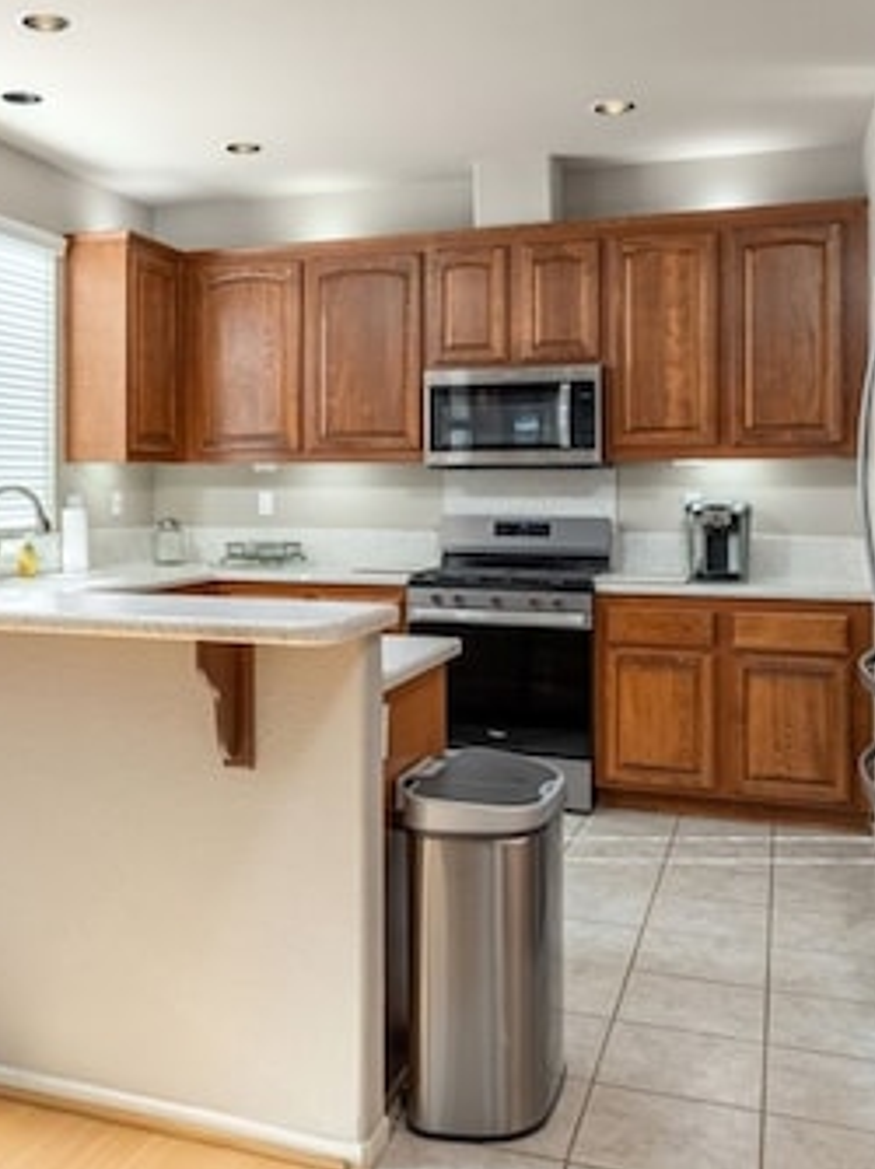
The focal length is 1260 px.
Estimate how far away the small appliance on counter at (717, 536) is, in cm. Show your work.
Opposite edges: (717, 501), (717, 583)
Actual span ~ 33.1 cm
Span in pixels = 583 - 501 = 82 px
Depth = focal length * actual span / span in pixels = 1260 * 33.1 / 82 = 508.6 cm
